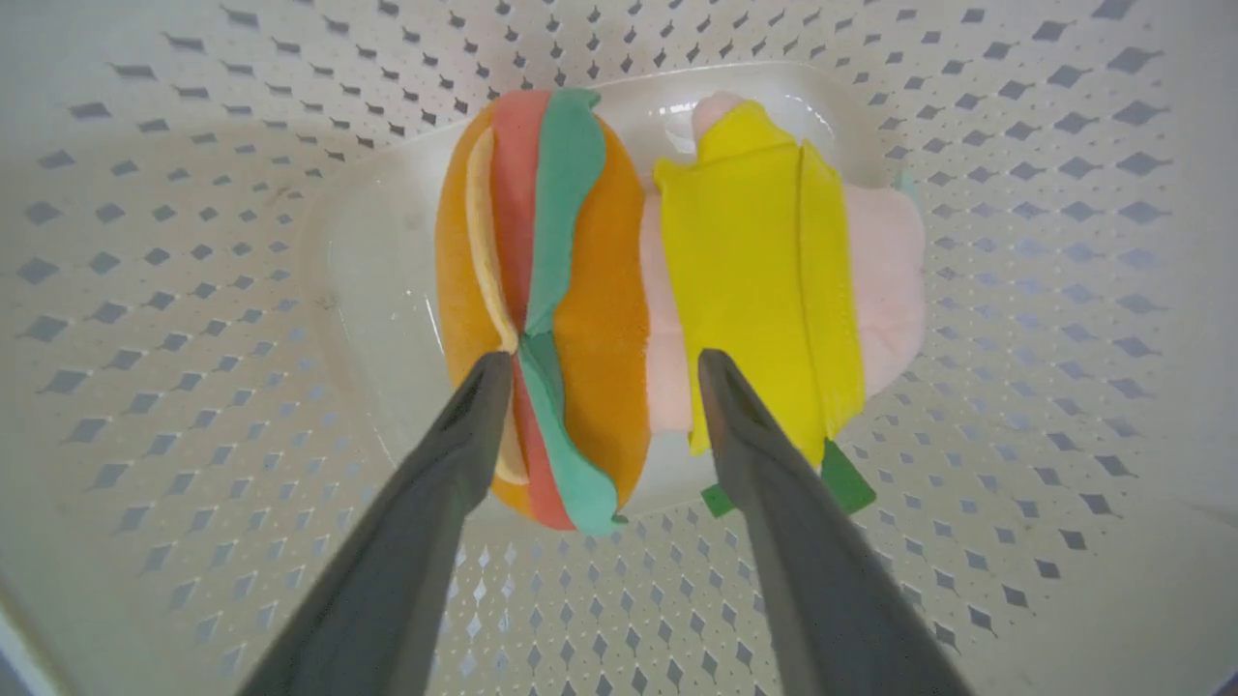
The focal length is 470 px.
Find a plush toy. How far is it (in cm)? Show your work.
Pixel: (754, 259)
Endpoints: (441, 315), (924, 303)
Size in pixels = sqrt((924 - 441)^2 + (315 - 303)^2) = 483 px
Actual size: about 14.7 cm
Depth = focal length * actual size / size in pixels = 470 * 14.7 / 483 = 14.3 cm
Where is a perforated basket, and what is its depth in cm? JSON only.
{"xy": [225, 390], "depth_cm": 15.3}
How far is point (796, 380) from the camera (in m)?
0.134
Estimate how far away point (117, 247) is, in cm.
12.1
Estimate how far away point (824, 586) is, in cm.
5.8
